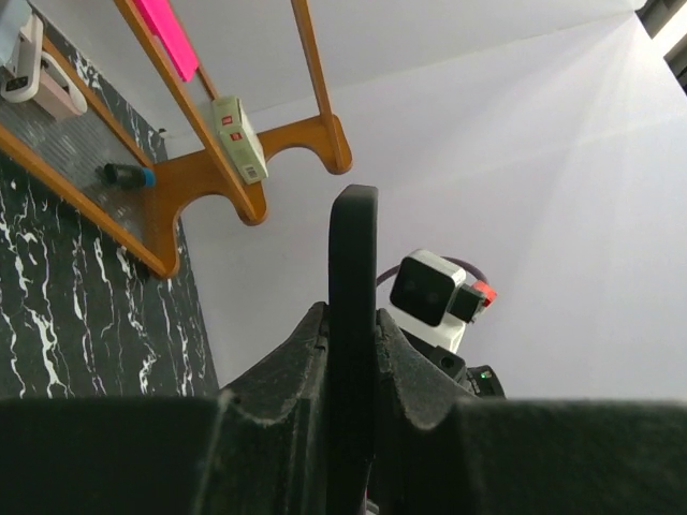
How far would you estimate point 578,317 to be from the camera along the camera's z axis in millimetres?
766

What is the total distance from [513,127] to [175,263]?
2.083 feet

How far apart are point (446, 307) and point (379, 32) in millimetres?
631

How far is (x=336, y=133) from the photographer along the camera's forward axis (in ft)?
2.072

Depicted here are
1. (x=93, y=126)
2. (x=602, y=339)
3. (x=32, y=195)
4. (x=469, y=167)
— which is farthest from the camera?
(x=469, y=167)

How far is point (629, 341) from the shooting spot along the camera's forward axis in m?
0.750

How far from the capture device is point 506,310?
2.563ft

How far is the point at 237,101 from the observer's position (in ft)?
1.894

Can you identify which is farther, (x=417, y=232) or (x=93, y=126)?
(x=417, y=232)

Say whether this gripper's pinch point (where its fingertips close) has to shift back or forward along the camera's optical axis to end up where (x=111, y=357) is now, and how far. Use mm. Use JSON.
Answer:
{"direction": "forward", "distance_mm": 330}

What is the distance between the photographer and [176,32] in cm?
42.3

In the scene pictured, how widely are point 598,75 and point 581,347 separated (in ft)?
1.677

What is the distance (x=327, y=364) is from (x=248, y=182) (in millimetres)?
563

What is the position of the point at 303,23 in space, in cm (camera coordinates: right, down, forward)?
(-3.9, -22.7, 45.0)

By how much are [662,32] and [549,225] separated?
2.124m

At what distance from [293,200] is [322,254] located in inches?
4.66

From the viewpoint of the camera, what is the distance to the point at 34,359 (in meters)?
0.370

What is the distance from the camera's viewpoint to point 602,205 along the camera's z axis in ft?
2.628

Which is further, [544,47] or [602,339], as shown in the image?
[544,47]

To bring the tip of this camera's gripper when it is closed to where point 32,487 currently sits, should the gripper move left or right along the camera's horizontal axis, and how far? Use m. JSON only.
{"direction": "left", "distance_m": 0.023}

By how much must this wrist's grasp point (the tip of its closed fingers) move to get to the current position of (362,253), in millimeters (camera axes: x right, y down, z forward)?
(2, -20, -35)

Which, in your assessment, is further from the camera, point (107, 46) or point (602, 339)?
point (602, 339)

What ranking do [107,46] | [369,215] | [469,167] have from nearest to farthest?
1. [369,215]
2. [107,46]
3. [469,167]

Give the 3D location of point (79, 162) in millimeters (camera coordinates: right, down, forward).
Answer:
(-284, -103, 507)

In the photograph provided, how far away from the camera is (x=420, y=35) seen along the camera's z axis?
81.8 cm

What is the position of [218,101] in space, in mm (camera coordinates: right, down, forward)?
(-153, -192, 577)

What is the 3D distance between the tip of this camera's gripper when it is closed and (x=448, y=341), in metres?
0.183
